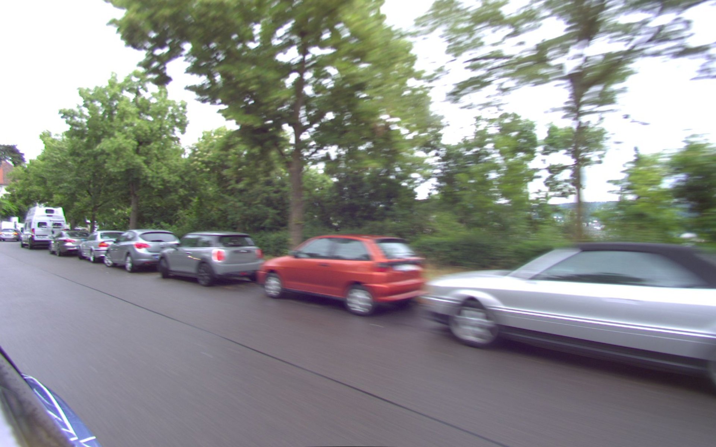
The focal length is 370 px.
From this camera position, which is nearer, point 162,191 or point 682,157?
point 682,157

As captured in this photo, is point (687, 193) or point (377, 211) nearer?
point (687, 193)

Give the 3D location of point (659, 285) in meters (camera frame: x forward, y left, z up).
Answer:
(3.60, -2.97, -0.60)

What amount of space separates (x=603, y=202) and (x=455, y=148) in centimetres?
716

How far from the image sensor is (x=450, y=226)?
1304cm

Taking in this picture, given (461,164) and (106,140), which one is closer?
(461,164)

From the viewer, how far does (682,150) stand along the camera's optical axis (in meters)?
9.83

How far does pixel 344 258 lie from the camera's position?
22.0ft

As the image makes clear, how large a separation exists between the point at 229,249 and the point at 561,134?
15.3 metres

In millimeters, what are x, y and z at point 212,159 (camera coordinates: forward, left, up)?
(19903, 7496, 3242)

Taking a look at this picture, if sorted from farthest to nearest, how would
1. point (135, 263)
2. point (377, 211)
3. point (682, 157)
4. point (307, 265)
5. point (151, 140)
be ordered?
point (151, 140)
point (377, 211)
point (135, 263)
point (682, 157)
point (307, 265)

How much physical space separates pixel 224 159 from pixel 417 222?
11471 millimetres

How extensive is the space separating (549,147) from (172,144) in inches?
845

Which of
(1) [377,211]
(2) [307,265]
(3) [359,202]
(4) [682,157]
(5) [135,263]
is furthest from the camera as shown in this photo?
(1) [377,211]

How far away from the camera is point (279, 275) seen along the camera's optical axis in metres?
7.91

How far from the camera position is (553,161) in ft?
62.3

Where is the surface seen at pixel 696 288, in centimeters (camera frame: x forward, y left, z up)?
(339, -314, -59)

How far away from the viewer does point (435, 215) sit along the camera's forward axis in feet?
48.4

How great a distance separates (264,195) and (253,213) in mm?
1085

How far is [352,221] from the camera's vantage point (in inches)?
651

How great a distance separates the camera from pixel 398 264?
21.4ft

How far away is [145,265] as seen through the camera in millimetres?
12962

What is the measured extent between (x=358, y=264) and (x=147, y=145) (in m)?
21.2
